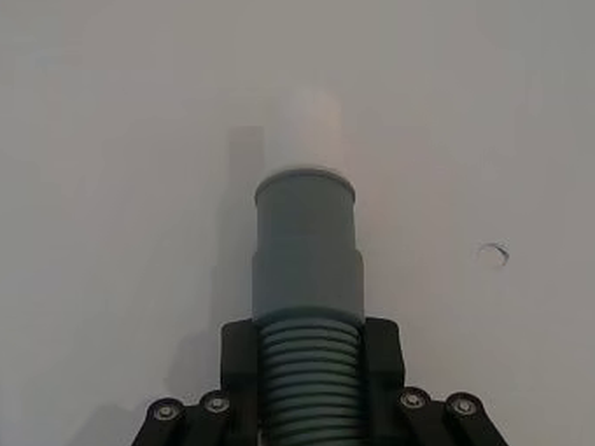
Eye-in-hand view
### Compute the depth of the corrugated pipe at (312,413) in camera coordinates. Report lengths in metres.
approximately 0.145 meters

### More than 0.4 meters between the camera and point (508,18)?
no

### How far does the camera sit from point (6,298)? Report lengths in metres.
approximately 0.199 meters

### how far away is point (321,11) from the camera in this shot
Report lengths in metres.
approximately 0.236 meters

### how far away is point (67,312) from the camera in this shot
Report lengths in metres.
approximately 0.195 meters

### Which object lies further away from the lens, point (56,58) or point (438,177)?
point (56,58)

